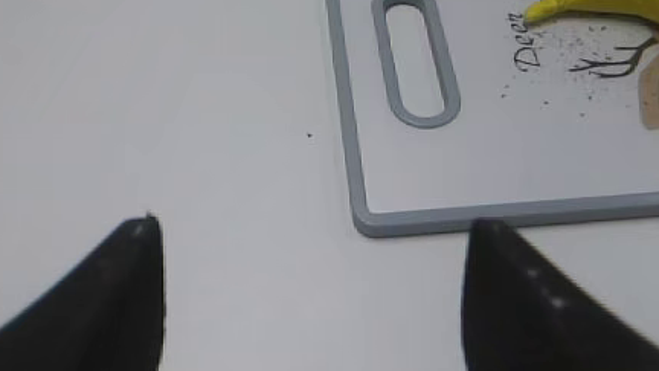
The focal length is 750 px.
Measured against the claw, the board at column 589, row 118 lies right.
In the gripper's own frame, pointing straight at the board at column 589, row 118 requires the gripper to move down.
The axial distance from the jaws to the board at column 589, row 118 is 0.270 metres.
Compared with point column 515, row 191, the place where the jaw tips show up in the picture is lower.
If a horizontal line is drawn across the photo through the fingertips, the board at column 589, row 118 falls above it.
